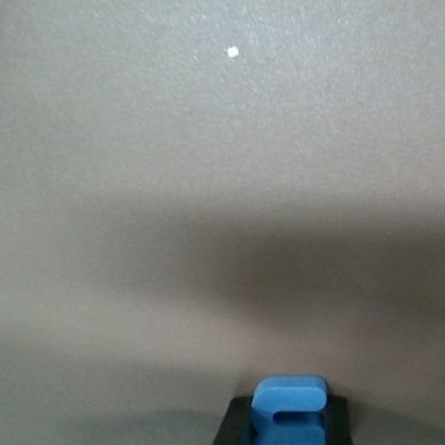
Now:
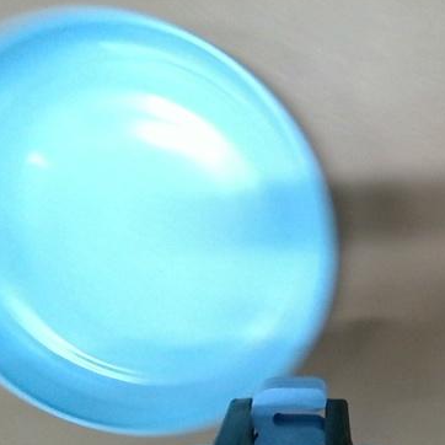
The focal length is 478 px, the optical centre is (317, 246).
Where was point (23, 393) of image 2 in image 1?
out of view
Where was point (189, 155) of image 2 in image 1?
out of view
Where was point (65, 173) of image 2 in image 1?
out of view
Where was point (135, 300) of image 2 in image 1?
out of view
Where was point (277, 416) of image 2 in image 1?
moved
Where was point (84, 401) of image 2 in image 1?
out of view
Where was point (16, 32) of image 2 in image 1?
out of view
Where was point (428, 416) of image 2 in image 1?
out of view
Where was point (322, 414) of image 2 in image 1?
on the gripper
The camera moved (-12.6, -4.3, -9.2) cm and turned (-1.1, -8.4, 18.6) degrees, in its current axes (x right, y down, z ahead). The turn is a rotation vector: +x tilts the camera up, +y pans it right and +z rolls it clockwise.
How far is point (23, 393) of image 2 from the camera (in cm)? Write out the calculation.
In image 1: out of view, so can't triangulate
Depth by eye: about 23.8 cm
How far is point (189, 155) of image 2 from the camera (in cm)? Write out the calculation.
In image 1: out of view, so can't triangulate
Depth by eye: about 22.2 cm
